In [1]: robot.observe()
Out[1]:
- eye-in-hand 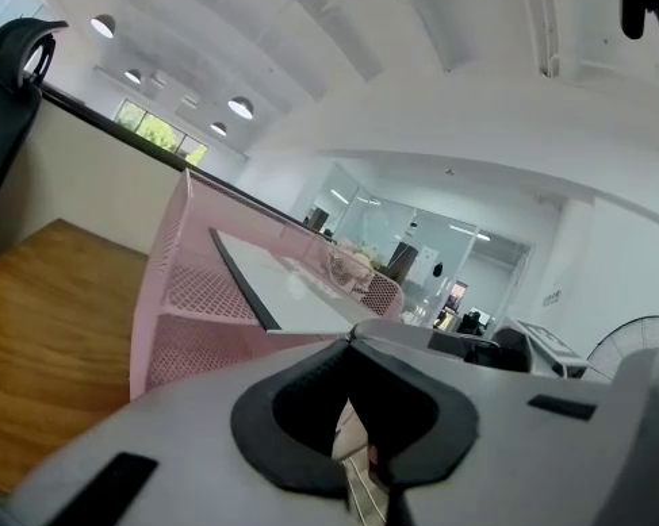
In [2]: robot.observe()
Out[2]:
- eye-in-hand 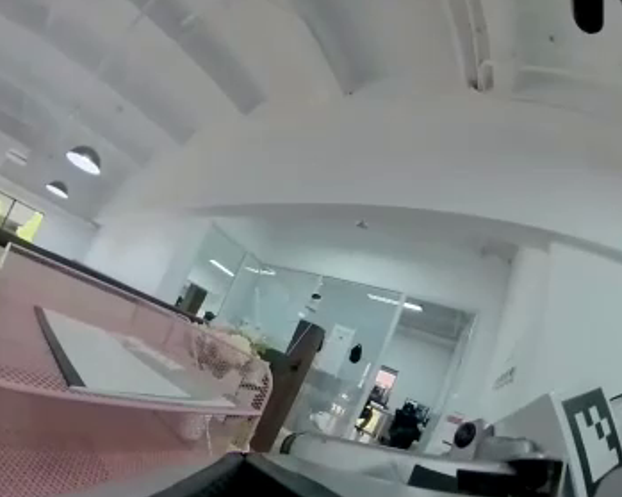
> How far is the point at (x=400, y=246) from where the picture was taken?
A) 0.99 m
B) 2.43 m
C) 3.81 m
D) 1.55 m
C
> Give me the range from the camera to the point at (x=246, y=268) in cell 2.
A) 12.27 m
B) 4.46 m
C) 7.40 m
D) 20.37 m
B
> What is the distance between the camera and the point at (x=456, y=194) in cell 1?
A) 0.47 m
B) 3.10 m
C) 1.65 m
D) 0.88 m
B
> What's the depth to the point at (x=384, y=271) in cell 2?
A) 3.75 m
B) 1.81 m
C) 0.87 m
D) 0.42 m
A
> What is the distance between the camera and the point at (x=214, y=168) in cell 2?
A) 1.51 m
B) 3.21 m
B
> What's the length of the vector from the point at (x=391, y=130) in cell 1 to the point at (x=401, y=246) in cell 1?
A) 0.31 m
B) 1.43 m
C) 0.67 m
B
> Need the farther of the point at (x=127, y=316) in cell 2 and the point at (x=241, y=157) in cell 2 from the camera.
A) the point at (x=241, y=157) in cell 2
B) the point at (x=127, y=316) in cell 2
A
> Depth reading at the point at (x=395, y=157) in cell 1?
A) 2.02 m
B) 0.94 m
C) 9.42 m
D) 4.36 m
A
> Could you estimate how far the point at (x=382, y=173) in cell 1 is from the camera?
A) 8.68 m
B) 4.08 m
B
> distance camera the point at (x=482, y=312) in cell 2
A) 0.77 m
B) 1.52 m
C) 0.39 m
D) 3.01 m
D
